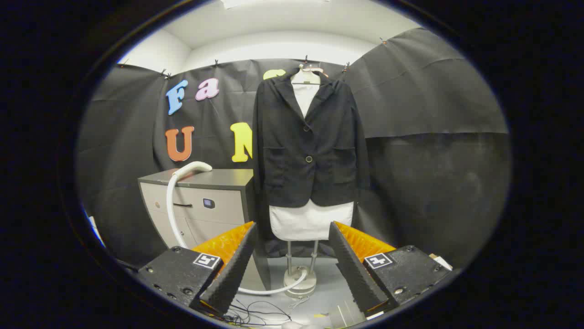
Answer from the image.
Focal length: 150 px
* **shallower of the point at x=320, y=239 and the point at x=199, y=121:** The point at x=320, y=239
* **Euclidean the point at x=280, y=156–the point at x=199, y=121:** 82 centimetres
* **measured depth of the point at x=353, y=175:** 53 centimetres
